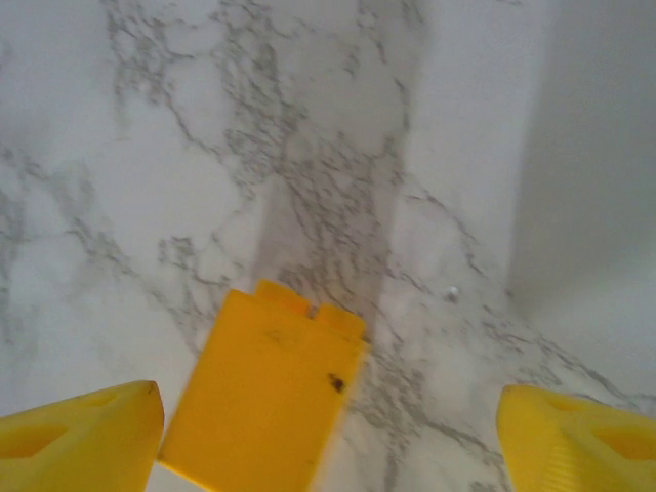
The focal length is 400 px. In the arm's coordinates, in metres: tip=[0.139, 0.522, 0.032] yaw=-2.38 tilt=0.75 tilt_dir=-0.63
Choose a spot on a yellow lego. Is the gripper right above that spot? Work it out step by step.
Yellow lego: at (261, 401)
Where the gripper would land: (330, 405)
Gap right in the picture ≈ -0.011 m
Gap up in the picture ≈ 0.002 m
Picture right, in the arm's axes = (cos(yaw), sin(yaw)) = (cos(-2.38), sin(-2.38)) = (-0.724, -0.690)
Picture up, in the arm's axes = (-sin(yaw), cos(yaw)) = (0.690, -0.724)
Move = gap right × picture right + gap up × picture up = -0.011 × (-0.724, -0.690) + 0.002 × (0.690, -0.724) = (0.009, 0.006) m
New position = tip + move = (0.139, 0.522) + (0.009, 0.006) = (0.148, 0.528) m
Distance to move = √(0.009² + 0.006²) = 0.011 m
Lined up (within 0.02 m)? 0.011 < 0.02, so yes
